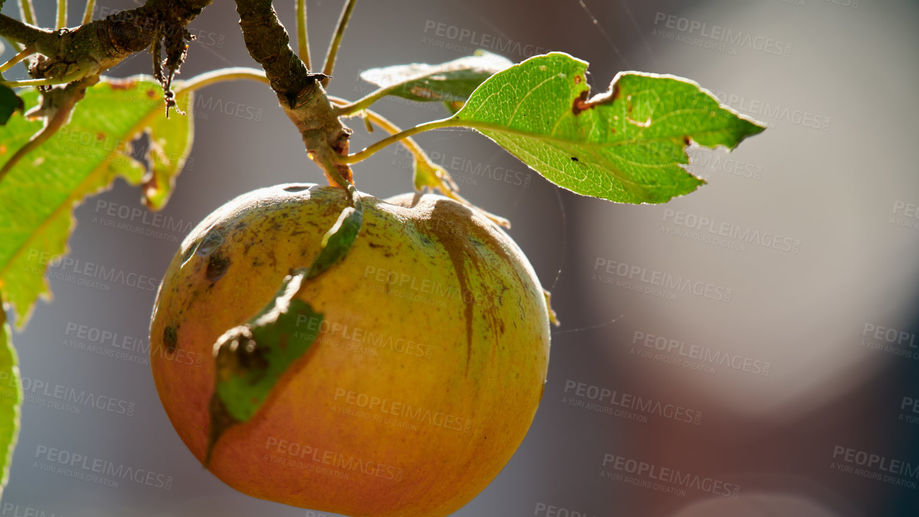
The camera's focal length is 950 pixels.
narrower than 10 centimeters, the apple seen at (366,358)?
yes
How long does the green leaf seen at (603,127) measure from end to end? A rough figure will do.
5 centimeters
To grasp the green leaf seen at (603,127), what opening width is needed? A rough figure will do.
2 centimeters
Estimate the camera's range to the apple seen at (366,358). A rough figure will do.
16 centimeters
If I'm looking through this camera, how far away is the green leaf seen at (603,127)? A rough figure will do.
17 centimeters
